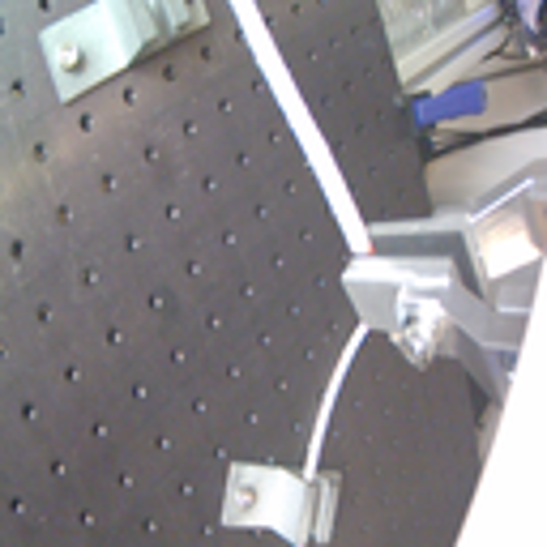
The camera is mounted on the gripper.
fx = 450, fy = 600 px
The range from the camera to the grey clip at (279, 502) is 26.5 centimetres.
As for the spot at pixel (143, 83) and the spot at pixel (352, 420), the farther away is the spot at pixel (352, 420).
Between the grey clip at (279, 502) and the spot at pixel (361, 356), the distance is 9.9 centimetres.
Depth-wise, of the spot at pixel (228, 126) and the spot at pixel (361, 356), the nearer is the spot at pixel (228, 126).
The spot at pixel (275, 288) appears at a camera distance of 26.9 centimetres.
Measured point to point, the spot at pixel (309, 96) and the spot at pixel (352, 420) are 17.1 centimetres apart.
